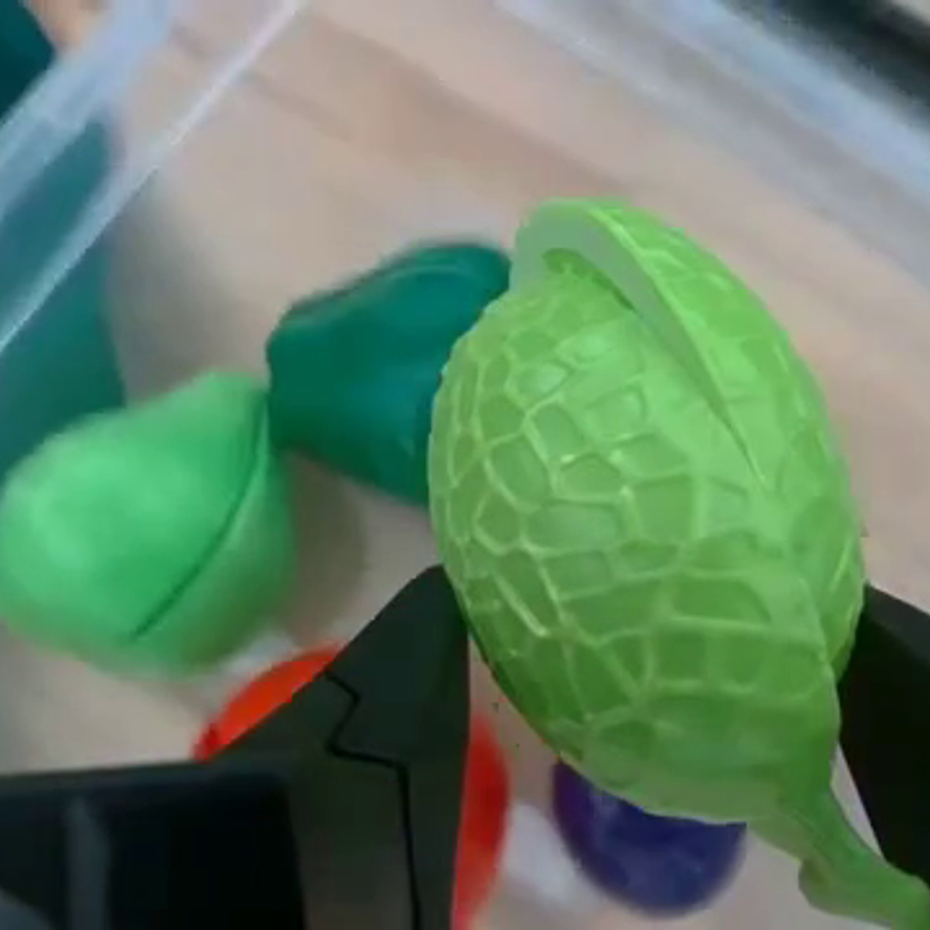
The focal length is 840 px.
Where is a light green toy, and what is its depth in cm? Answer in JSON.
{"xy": [647, 528], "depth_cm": 8.2}
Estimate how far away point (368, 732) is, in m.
0.065
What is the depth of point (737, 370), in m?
0.086
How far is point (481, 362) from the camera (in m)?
0.096
